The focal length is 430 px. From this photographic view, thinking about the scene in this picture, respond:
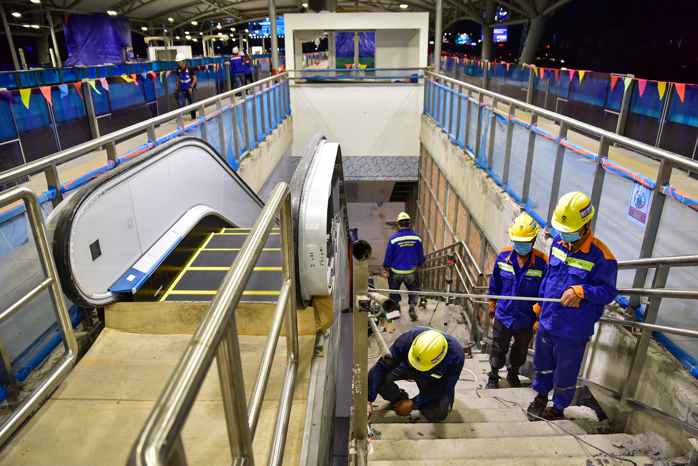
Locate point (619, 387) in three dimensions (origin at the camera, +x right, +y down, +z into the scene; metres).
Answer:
(2.05, 1.17, 3.28)

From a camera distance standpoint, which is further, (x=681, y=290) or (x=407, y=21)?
(x=407, y=21)

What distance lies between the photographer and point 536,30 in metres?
20.7

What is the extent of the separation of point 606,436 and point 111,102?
9578 millimetres

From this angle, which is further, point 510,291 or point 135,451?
point 510,291

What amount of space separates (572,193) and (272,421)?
239 centimetres

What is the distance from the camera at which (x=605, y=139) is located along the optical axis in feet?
11.3

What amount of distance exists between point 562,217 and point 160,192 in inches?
119

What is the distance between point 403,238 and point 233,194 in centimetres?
297

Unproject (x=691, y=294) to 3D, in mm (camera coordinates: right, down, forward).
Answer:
(2002, 361, 2520)

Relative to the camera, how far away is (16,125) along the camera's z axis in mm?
5375

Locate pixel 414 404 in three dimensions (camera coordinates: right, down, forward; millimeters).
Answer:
(624, 1632, 4117)

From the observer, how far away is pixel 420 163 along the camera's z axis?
13852 millimetres

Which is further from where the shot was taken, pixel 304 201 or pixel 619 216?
pixel 619 216

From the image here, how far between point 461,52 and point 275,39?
40.5 meters

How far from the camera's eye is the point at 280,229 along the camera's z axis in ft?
6.68

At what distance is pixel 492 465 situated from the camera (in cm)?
280

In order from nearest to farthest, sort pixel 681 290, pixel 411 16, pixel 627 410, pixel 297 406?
pixel 297 406, pixel 681 290, pixel 627 410, pixel 411 16

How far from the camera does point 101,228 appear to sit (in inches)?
105

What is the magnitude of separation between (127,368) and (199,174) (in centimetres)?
240

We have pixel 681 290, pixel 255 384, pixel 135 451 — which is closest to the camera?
pixel 135 451

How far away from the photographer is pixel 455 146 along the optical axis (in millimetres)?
8430

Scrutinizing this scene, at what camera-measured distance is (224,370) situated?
1.05m
